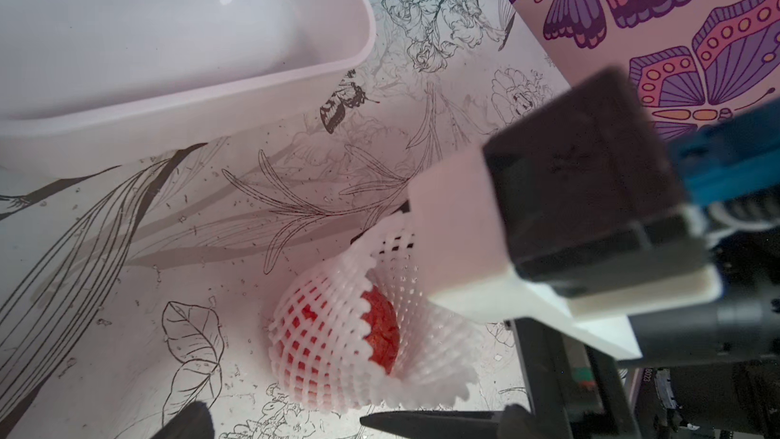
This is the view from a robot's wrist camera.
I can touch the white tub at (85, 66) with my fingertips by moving seventeen centimetres left, nine centimetres up and sixteen centimetres forward.
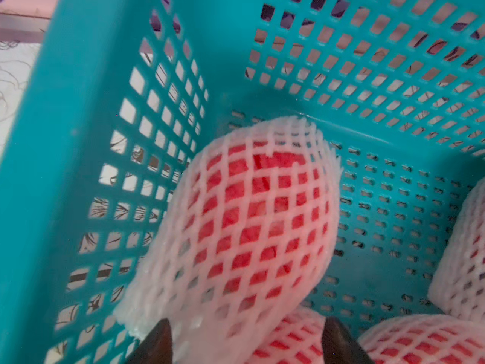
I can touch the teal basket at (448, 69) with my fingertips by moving ten centimetres right, eight centimetres up and eight centimetres forward.
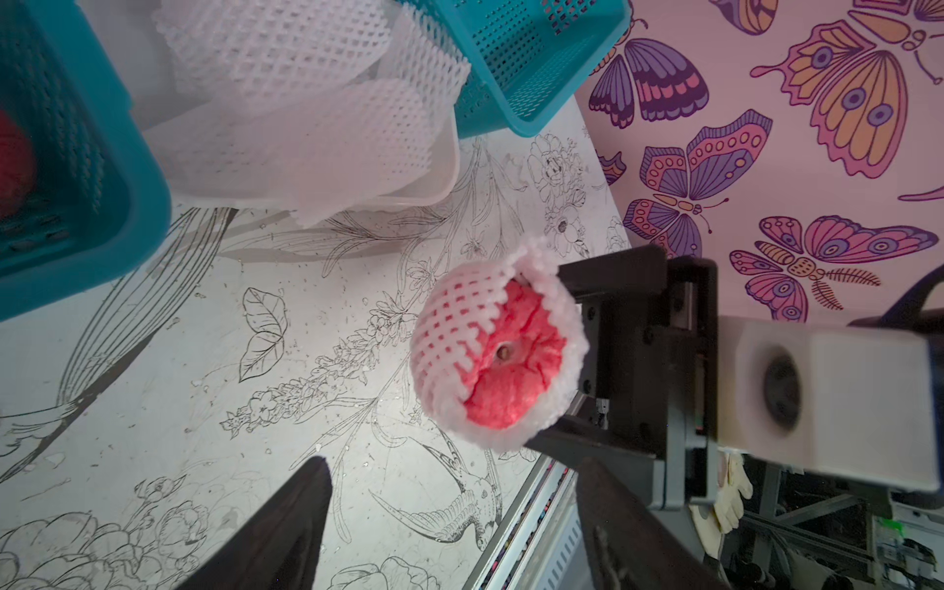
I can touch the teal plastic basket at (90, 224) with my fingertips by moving twenty-two centimetres left, three centimetres up and thirteen centimetres forward.
